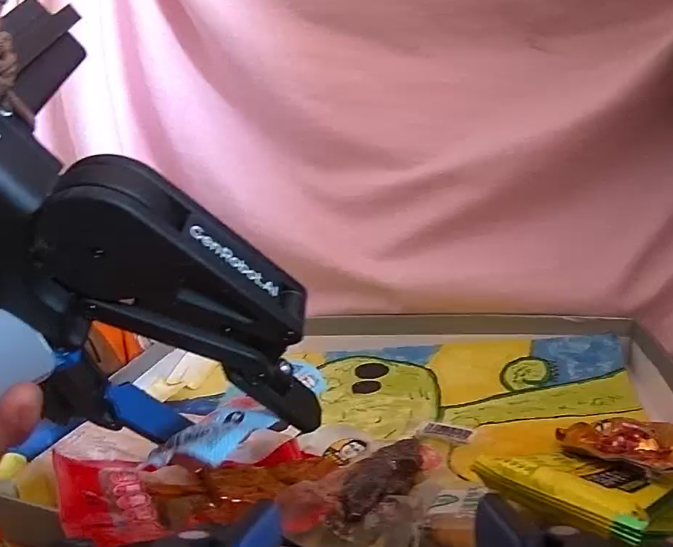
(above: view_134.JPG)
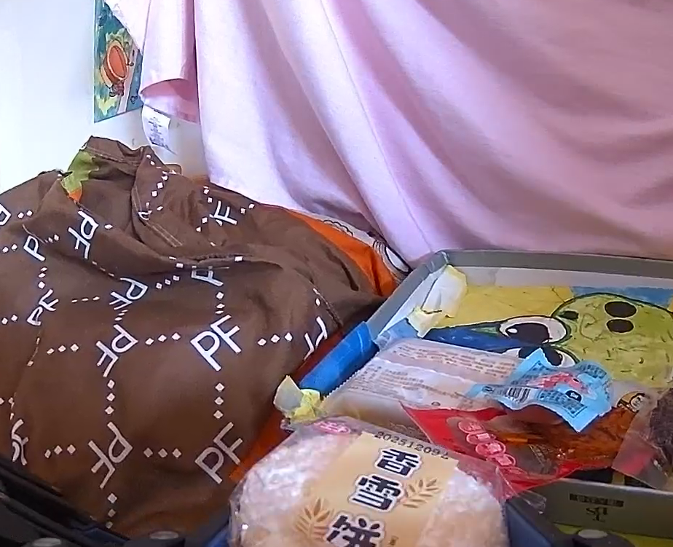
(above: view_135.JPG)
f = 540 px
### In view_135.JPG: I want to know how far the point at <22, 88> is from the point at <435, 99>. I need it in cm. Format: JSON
{"answer_cm": 97.0}

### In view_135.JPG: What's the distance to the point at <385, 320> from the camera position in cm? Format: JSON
{"answer_cm": 38.3}

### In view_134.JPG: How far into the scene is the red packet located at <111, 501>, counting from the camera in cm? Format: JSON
{"answer_cm": 17.4}

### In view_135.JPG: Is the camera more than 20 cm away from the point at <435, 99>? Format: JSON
{"answer": true}

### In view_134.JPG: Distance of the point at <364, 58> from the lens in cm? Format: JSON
{"answer_cm": 45.2}

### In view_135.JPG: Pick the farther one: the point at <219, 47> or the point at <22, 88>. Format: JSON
{"answer": "point at <22, 88>"}

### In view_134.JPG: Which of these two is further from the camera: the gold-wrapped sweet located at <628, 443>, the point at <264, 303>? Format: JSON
{"answer": "gold-wrapped sweet located at <628, 443>"}

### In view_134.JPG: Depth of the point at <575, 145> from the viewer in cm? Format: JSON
{"answer_cm": 37.3}

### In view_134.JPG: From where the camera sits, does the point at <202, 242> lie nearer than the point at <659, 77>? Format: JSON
{"answer": true}

